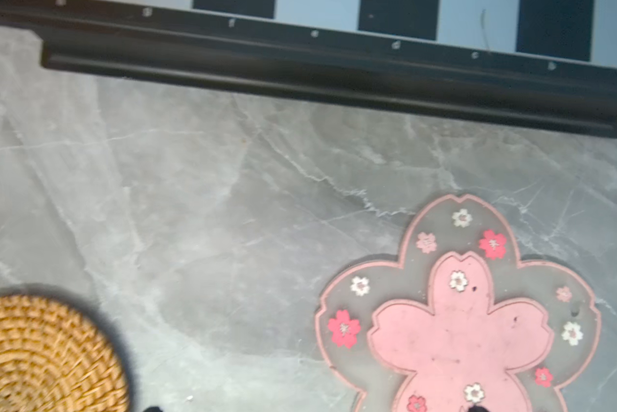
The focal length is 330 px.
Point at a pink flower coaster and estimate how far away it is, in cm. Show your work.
Pixel: (473, 325)
Endpoints: (343, 380), (594, 305)
Apparent size = √((594 − 343)² + (380 − 305)²) = 262 px
True size ≈ 14.6 cm
Depth = focal length × true size / apparent size = 330 × 14.6 / 262 = 18.4 cm
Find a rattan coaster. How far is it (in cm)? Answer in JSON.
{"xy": [17, 404], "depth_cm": 16.4}
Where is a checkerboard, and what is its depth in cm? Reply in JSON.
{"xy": [581, 6], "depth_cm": 14.8}
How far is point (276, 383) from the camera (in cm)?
17.3
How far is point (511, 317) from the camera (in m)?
0.180
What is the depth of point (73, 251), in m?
0.171
